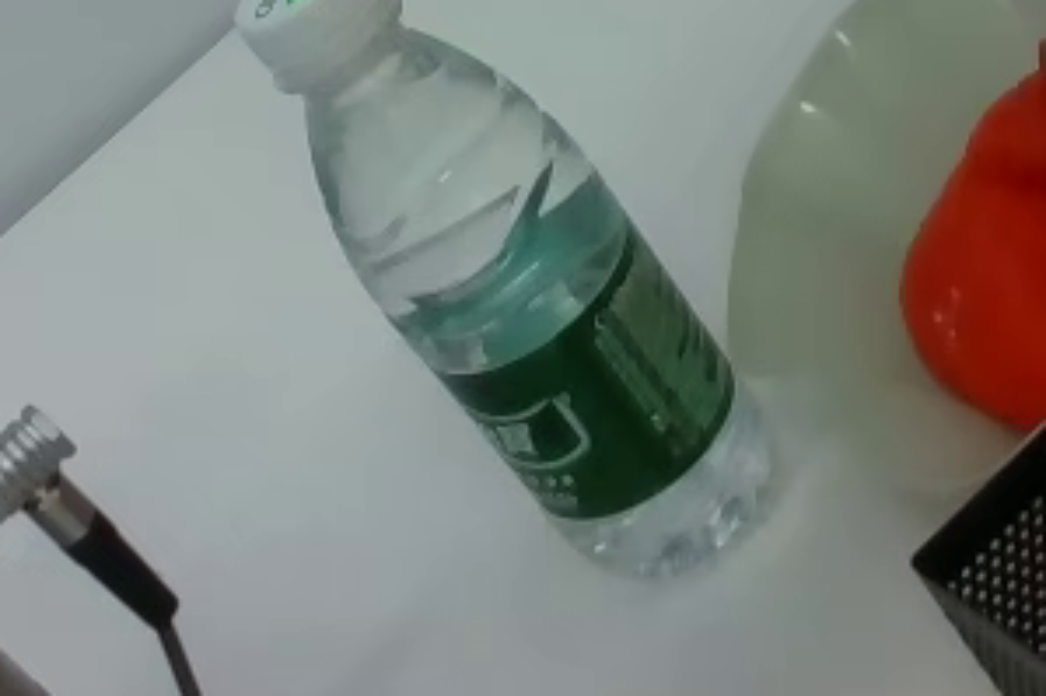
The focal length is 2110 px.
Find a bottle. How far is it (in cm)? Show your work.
Location: (498, 250)
Endpoints: (399, 332), (600, 180)
Span in pixels = √((600 - 399)² + (332 - 180)²) = 252 px
Real span ≈ 5.8 cm
Distance from the camera = focal length × real span / span in pixels = 2110 × 5.8 / 252 = 48.6 cm
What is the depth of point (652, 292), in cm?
49.4
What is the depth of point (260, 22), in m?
0.45
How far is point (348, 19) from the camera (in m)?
0.45
